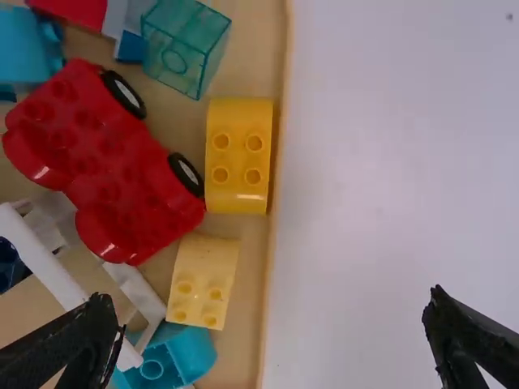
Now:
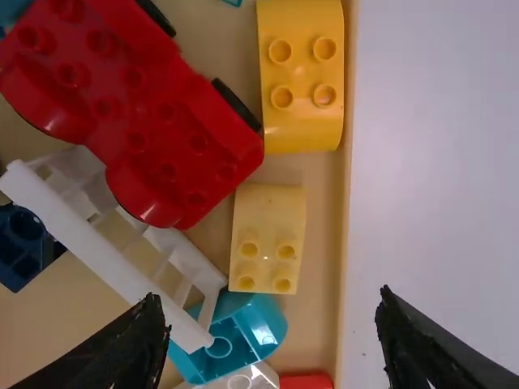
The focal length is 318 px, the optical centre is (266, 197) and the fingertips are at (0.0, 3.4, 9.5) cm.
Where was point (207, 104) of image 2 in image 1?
[160, 175]
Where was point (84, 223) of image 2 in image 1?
[50, 254]
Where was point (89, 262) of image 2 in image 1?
[49, 287]
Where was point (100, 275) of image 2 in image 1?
[57, 298]
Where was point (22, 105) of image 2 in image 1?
[18, 160]
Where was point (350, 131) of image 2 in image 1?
[276, 202]
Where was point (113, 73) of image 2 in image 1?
[93, 142]
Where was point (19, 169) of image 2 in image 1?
[5, 208]
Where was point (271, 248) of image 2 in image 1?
[203, 289]
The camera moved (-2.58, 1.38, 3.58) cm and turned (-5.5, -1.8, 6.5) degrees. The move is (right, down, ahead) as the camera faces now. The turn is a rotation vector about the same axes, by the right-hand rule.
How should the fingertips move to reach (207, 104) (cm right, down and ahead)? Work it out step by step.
Same point in image 1: (160, 175)
Lens distortion: small
With the camera's turn undone = (160, 175) rotated by (5.5, 1.8, -6.5) degrees = (167, 156)
Shift in y = 156 - 104 = 52 px
Pixels from centre = 156 - 197 = -41 px
Depth = (focal length * move down - pixels from centre * move ahead) / shift = (318 * 1.38 - (-41) * 3.58) / 52 = (438.84 - (-146.78)) / 52 = 585.62 / 52 = 11.3 cm
Right of the camera = (x - centre x) * depth / focal length = (207 - 266) * 11.3 / 318 = -2.1 cm
Down from the camera = (y - centre y) * depth / focal length = (104 - 197) * 11.3 / 318 = -3.3 cm
From the fingertips = (right, down, depth) - fingertips = (-2.1, -3.3, 11.3) - (0.0, 3.4, 9.5) = (-2.1, -6.7, 1.8) cm
Would the fingertips close on that exact spot? no
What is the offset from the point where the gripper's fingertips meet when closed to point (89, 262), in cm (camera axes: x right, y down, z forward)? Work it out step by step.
Same point in image 1: (49, 287)
Lens distortion: small
With the camera's turn undone = (49, 287) rotated by (5.5, 1.8, -6.5) degrees = (78, 276)
Shift in y = 276 - 262 = 14 px
Pixels from centre = 276 - 197 = 79 px
Depth = (focal length * move down - pixels from centre * move ahead) / shift = (318 * 1.38 - 79 * 3.58) / 14 = (438.84 - 282.82) / 14 = 156.02 / 14 = 11.1 cm
Right of the camera = (x - centre x) * depth / focal length = (89 - 266) * 11.1 / 318 = -6.2 cm
Down from the camera = (y - centre y) * depth / focal length = (262 - 197) * 11.1 / 318 = 2.3 cm
From the fingertips = (right, down, depth) - fingertips = (-6.2, 2.3, 11.1) - (0.0, 3.4, 9.5) = (-6.2, -1.1, 1.6) cm
Would the fingertips close on that exact spot? no
